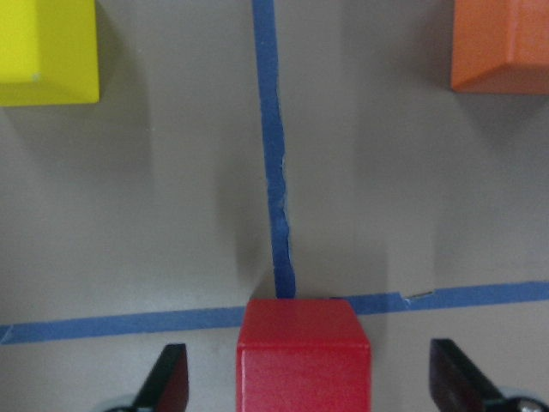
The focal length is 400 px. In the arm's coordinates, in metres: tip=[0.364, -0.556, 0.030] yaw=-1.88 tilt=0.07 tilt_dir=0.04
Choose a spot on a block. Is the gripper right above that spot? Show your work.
Block: at (304, 349)
Where the gripper would land: (306, 352)
Offset right in the picture ≈ -0.001 m
Offset up in the picture ≈ 0.007 m
Picture right, in the arm's axes = (cos(yaw), sin(yaw)) = (cos(-1.88), sin(-1.88)) = (-0.304, -0.953)
Picture up, in the arm's axes = (-sin(yaw), cos(yaw)) = (0.953, -0.304)
Move = offset right × picture right + offset up × picture up = -0.001 × (-0.304, -0.953) + 0.007 × (0.953, -0.304) = (0.007, -0.001) m
New position = tip + move = (0.364, -0.556) + (0.007, -0.001) = (0.371, -0.557) m
Length of the move = √(0.007² + (-0.001)²) = 0.007 m
Lined up (within 0.02 m)? 0.007 < 0.02, so yes
